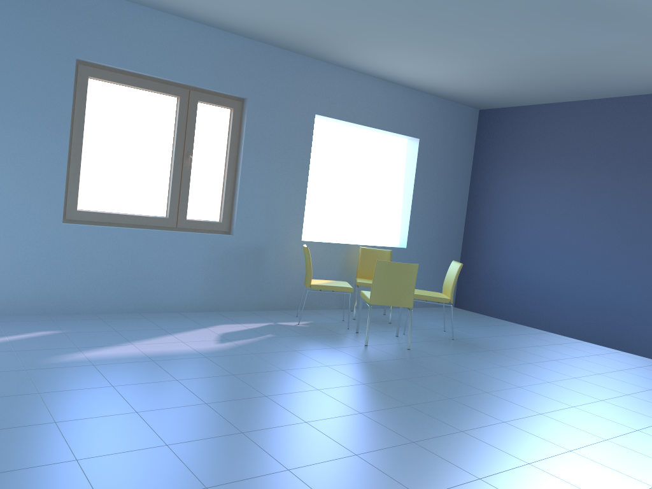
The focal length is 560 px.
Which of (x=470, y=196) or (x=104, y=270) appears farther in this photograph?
(x=470, y=196)

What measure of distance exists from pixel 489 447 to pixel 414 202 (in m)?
4.13

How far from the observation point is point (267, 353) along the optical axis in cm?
396

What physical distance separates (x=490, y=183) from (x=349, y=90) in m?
2.21

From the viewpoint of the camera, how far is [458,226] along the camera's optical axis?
7.06m

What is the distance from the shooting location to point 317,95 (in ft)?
18.4

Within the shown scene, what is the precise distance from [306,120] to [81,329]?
9.30ft

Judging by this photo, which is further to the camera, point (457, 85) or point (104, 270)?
point (457, 85)

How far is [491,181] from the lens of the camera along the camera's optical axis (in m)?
6.84

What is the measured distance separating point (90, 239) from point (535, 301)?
4.62 m

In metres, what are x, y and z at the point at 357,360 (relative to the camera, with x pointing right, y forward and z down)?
(0.23, 4.04, 0.83)

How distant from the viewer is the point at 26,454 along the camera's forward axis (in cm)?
214

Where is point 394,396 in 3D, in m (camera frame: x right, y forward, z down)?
(0.40, 3.33, 0.89)

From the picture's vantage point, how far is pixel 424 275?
22.3 feet

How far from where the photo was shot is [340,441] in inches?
102

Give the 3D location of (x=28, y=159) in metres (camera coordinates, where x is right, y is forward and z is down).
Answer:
(-2.19, 4.16, -0.63)

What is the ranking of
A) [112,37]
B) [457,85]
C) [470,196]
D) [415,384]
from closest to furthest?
[415,384] < [112,37] < [457,85] < [470,196]

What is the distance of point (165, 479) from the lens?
2.06m

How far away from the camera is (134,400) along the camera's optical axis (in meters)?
2.81

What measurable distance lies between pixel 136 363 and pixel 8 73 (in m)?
2.32

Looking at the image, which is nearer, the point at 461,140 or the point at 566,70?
the point at 566,70

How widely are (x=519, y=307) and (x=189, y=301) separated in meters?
3.71

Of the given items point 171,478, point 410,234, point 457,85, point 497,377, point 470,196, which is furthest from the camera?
point 470,196
